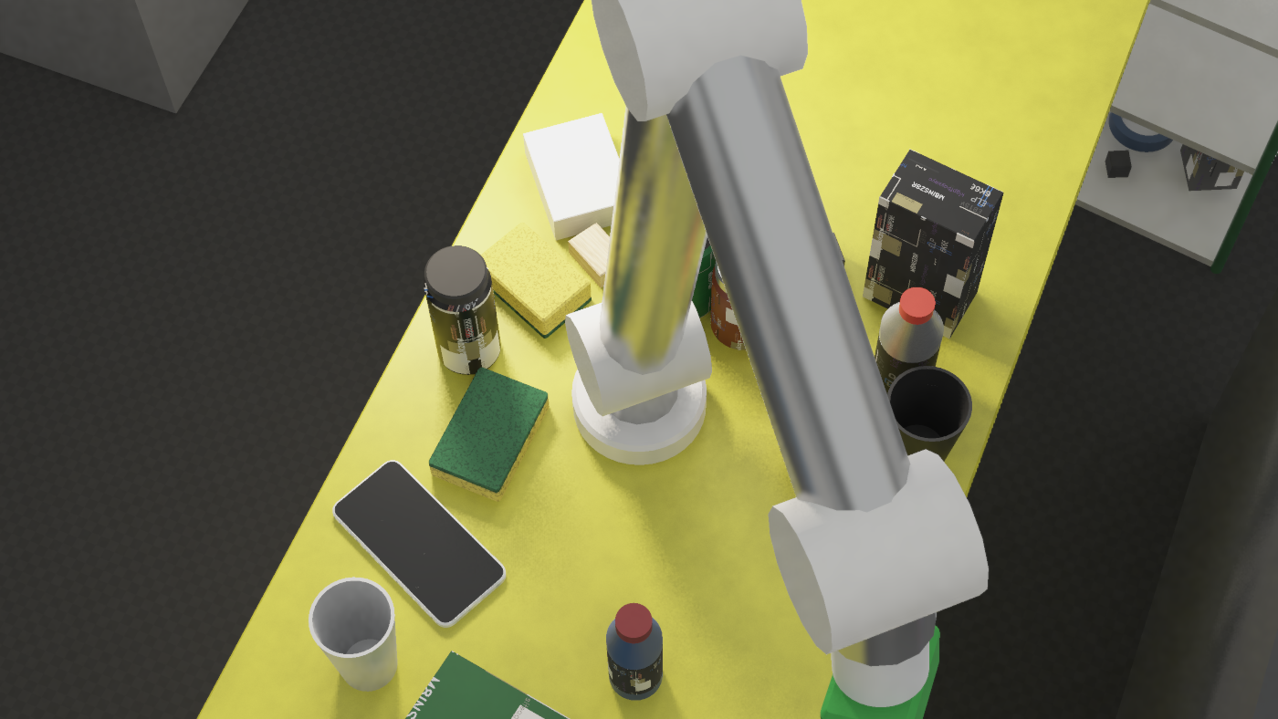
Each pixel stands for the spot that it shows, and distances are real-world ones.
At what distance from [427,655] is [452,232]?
4.395 feet

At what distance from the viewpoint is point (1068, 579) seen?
271.5 centimetres

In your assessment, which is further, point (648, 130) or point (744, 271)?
point (648, 130)

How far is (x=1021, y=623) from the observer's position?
2685 mm

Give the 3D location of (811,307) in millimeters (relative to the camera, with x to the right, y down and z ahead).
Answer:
(100, -30, 1160)

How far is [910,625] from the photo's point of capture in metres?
1.207

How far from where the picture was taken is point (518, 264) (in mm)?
1884

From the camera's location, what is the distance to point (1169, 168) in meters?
3.017

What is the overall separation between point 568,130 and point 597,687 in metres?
0.560

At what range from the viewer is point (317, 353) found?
2.897 meters

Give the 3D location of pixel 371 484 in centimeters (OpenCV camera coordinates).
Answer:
(-24.1, 11.3, 180.5)

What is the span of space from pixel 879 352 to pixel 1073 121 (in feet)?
1.240

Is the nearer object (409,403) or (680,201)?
(680,201)

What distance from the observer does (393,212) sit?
9.886 feet

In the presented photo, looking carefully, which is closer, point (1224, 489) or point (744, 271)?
point (744, 271)

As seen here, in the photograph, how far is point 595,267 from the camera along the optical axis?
1895 mm

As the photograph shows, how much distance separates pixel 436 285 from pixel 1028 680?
1.233m

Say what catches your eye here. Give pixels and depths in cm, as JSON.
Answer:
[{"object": "cup", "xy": [930, 409], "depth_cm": 180.9}, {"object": "bottle", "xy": [908, 335], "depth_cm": 174.7}]
